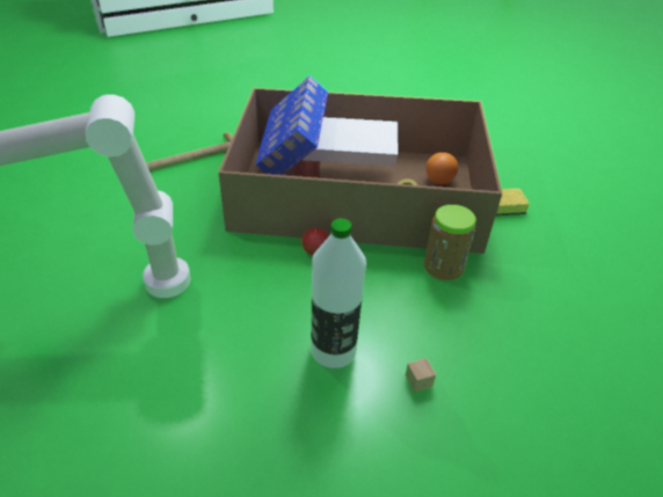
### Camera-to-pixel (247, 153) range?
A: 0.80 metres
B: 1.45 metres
B

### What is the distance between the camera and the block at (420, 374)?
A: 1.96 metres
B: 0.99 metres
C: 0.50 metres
B

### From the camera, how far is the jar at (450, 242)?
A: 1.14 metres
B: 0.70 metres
A

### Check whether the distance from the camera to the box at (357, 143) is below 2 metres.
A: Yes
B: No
A

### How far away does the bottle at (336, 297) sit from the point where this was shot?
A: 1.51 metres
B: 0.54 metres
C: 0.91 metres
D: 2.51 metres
C

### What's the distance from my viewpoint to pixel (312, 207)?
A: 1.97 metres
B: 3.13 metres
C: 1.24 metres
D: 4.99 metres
C

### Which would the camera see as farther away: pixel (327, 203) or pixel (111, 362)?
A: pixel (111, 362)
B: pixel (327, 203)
B

